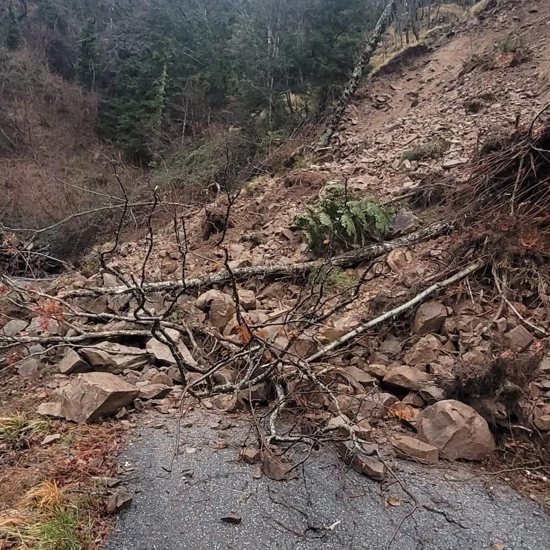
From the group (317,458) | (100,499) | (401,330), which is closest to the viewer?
(100,499)

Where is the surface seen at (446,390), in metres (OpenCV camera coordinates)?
(1.23, 0.83, 3.24)

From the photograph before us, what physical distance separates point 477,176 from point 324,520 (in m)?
4.26

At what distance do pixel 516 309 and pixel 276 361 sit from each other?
7.03ft

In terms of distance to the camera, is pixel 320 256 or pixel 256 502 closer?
pixel 256 502

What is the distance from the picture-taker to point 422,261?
15.9ft

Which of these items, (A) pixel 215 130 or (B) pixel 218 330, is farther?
(A) pixel 215 130

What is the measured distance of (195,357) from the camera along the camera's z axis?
13.4 feet

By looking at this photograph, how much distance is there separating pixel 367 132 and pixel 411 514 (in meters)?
9.09

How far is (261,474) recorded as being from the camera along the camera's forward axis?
2.71 meters

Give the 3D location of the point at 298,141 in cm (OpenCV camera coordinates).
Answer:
(55, -316, 1105)

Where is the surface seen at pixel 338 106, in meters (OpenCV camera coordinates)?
(1.49, -3.97, 11.03)

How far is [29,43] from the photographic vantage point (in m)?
20.2

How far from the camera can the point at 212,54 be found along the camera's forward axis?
55.7 ft

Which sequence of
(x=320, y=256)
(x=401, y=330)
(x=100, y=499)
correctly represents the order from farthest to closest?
(x=320, y=256), (x=401, y=330), (x=100, y=499)

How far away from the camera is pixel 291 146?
10.8 meters

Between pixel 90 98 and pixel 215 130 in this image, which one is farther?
pixel 90 98

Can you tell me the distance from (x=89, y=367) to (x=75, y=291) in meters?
1.16

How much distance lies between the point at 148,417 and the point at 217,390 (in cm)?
57

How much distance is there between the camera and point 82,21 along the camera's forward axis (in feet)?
70.6

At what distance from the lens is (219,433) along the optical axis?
127 inches

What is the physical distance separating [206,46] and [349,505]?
1778cm

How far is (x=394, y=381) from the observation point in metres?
3.51
